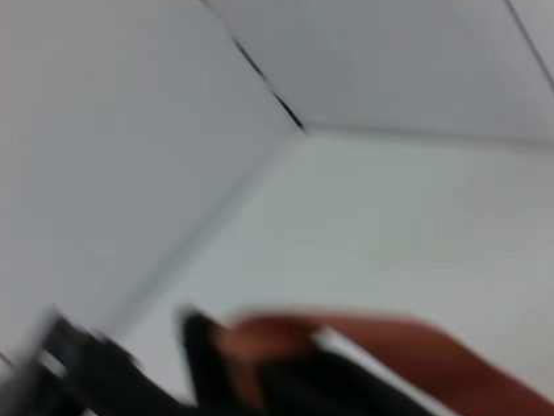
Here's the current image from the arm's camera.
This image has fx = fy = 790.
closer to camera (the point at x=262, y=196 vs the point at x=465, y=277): The point at x=465, y=277.
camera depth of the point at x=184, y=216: 887 millimetres.
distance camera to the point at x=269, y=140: 930 millimetres.
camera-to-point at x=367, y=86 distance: 756 millimetres.
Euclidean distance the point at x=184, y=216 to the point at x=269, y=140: 136 millimetres.
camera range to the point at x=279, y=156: 937 millimetres.
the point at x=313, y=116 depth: 890 millimetres.
